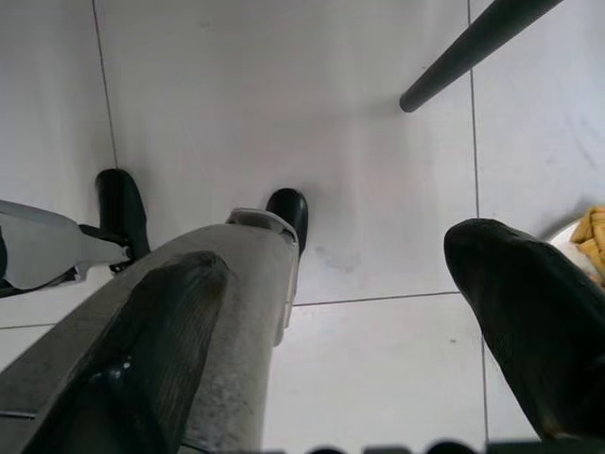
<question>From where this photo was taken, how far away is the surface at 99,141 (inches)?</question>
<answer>23.6 inches.</answer>
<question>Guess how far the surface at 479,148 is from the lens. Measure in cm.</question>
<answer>59.1 centimeters.</answer>
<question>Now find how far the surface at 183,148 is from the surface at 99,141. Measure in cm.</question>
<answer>13.3 centimeters.</answer>
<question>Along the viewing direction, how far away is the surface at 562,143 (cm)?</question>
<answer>59.4 centimeters.</answer>
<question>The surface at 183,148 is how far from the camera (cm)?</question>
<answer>60.1 centimeters.</answer>
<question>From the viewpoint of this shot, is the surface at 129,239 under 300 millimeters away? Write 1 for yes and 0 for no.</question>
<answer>0</answer>
